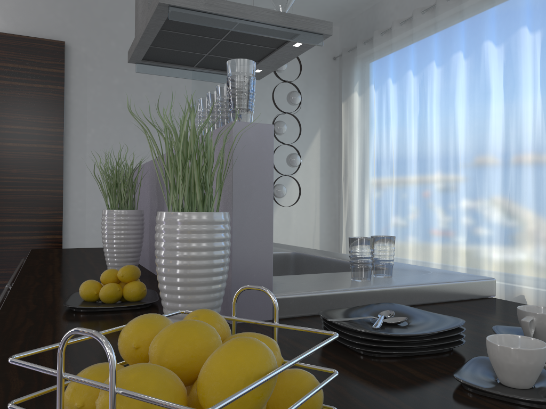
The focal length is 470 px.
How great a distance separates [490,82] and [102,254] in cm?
339

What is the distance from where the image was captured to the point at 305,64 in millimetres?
5984

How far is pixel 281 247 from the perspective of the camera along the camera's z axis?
7.95 feet

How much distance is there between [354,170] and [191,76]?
3.06 meters

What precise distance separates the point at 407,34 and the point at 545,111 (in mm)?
1905

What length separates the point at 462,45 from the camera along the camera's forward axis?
167 inches

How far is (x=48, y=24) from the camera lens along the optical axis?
13.0 ft

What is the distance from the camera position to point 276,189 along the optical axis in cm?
502

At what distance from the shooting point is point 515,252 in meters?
3.75

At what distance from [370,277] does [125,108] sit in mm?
3490

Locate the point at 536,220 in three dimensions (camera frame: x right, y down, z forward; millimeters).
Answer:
(1963, 121, 3528)

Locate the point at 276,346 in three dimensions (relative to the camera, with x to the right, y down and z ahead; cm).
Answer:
(0, 13, 43)

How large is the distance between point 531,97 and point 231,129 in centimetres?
332

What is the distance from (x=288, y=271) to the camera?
7.27 ft

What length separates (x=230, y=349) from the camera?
330mm

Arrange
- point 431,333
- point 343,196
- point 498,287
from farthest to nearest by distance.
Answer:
point 343,196 > point 498,287 > point 431,333

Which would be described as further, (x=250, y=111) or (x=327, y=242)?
(x=327, y=242)

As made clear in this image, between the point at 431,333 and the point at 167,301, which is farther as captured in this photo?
the point at 167,301

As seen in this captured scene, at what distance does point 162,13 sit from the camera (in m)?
2.24

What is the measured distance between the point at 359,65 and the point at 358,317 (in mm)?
5094

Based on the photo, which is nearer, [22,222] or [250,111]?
[250,111]

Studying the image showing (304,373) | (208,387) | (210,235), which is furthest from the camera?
(210,235)

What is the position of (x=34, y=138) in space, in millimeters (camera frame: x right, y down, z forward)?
(-1943, -538, 3860)
